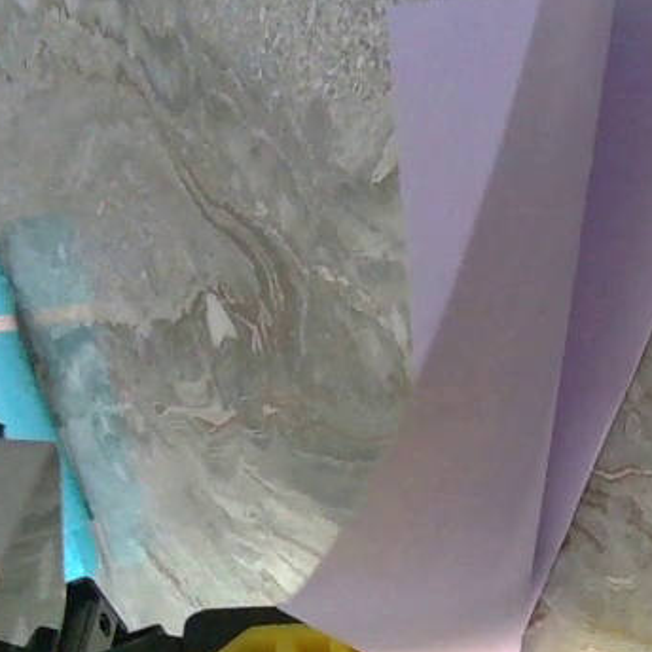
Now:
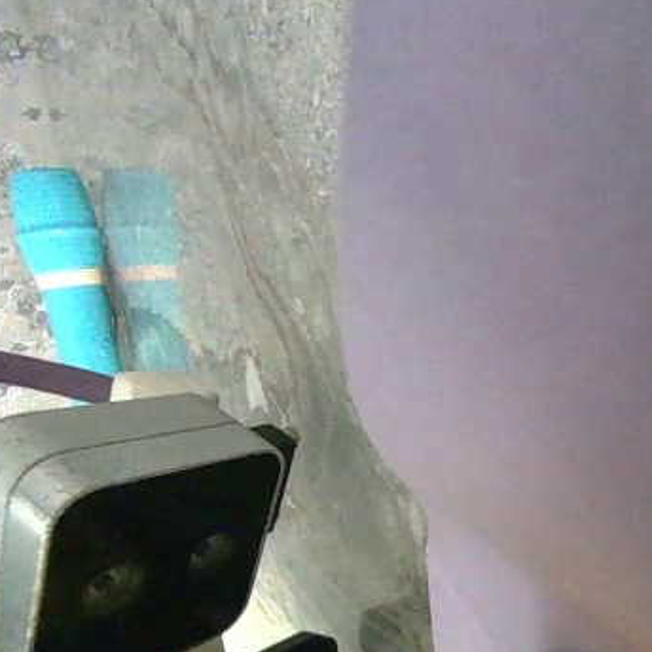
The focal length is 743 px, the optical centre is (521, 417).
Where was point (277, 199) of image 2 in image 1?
[229, 124]
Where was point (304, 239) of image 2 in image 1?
[262, 145]
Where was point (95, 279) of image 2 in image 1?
[10, 326]
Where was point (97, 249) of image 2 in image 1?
[8, 296]
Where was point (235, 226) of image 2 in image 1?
[184, 175]
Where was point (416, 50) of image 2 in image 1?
out of view
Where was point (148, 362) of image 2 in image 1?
[83, 385]
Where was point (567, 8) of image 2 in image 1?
out of view
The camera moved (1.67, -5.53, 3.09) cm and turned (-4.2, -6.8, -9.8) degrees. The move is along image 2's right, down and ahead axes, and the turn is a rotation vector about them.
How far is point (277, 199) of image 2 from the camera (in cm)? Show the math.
Same point in image 1: (229, 124)
Lens distortion: small
Without the rotation = (229, 124) rotated by (4.2, 6.8, 9.8) degrees = (376, 32)
Disparity in y = 32 - 199 = -167 px
Pixels from centre = 32 - 417 = -385 px
Depth = (focal length * move down - pixels from centre * move ahead) / disparity = (743 * (-5.53) - (-385) * 3.09) / (-167) = (-4108.79 - (-1189.65)) / (-167) = -2919.14 / (-167) = 17.5 cm
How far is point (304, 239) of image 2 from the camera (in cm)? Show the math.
Same point in image 1: (262, 145)
Lens distortion: small
Without the rotation = (262, 145) rotated by (4.2, 6.8, 9.8) degrees = (405, 58)
Disparity in y = 58 - 239 = -181 px
Pixels from centre = 58 - 417 = -359 px
Depth = (focal length * move down - pixels from centre * move ahead) / disparity = (743 * (-5.53) - (-359) * 3.09) / (-181) = (-4108.79 - (-1109.31)) / (-181) = -2999.48 / (-181) = 16.6 cm
